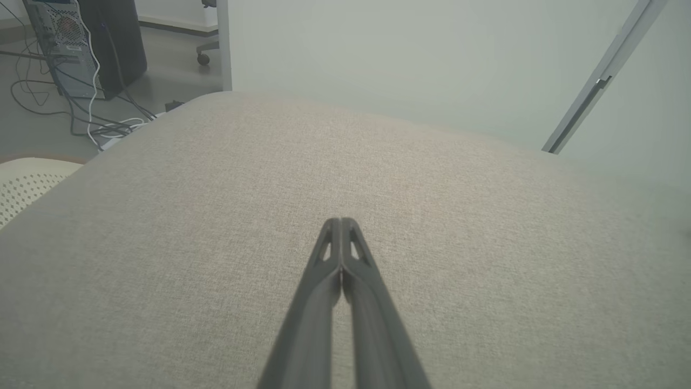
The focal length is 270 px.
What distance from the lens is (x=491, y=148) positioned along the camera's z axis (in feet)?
1.377

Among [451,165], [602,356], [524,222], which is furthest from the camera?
[451,165]

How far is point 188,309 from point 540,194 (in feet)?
1.262

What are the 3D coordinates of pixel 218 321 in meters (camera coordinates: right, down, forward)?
(-0.080, 0.086, 0.171)

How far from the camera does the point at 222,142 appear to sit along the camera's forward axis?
31.8 cm

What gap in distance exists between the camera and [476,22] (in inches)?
23.66

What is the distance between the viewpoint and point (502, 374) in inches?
6.83

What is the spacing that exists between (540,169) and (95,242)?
1.720ft

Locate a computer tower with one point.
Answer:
(65, 49)

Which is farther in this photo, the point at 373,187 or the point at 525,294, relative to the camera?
the point at 373,187

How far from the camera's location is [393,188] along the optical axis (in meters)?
0.286

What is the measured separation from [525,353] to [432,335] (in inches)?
2.76

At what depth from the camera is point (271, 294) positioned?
7.34 inches

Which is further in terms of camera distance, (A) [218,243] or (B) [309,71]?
(B) [309,71]

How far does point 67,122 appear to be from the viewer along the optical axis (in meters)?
1.042

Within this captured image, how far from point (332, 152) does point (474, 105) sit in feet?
1.859

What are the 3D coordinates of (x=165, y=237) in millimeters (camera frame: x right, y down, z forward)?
(-139, 39, 207)

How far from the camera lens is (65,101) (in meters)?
1.121
